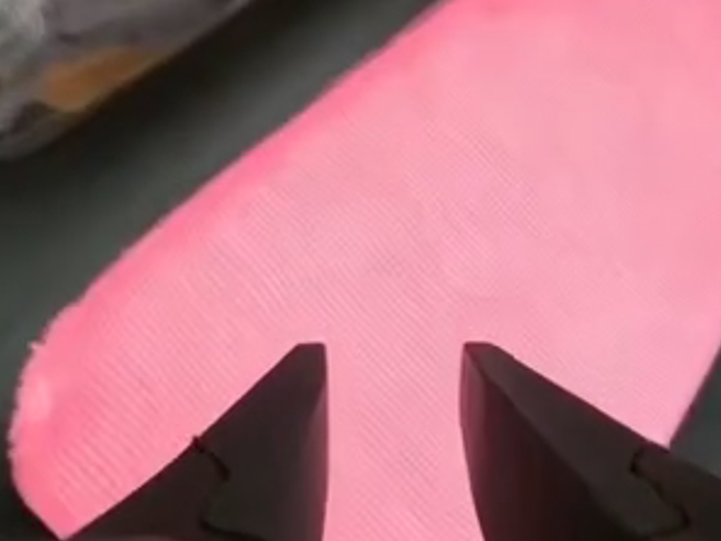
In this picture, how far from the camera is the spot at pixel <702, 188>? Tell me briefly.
The estimated depth of the spot at pixel <702, 188> from the camera is 26.8 cm.
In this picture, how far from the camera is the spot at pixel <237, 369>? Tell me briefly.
The estimated depth of the spot at pixel <237, 369> from the camera is 19.7 cm.
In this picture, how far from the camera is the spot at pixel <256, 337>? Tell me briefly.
The estimated depth of the spot at pixel <256, 337> from the camera is 20.2 cm.
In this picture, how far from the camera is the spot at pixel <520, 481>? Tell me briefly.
The estimated depth of the spot at pixel <520, 481> from the camera is 8.4 cm.
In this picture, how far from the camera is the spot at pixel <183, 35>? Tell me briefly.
The estimated depth of the spot at pixel <183, 35> from the camera is 20.8 cm.
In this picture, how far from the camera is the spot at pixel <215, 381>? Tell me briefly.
The estimated depth of the spot at pixel <215, 381> from the camera is 19.4 cm.
